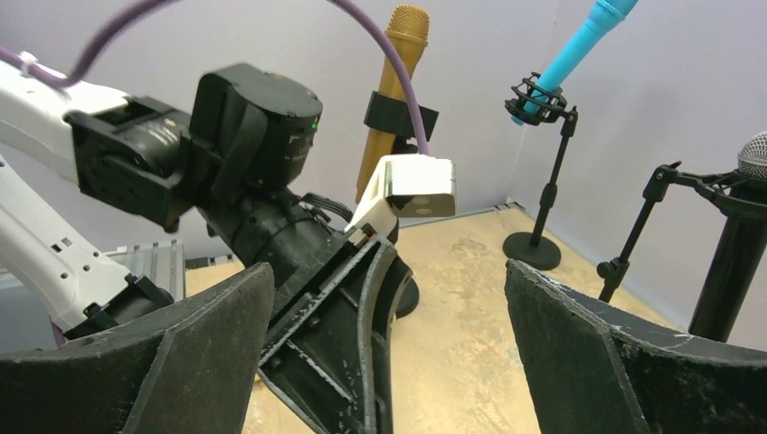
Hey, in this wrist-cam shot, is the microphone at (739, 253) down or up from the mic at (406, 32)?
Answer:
down
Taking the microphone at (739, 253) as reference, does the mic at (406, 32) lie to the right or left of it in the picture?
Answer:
left
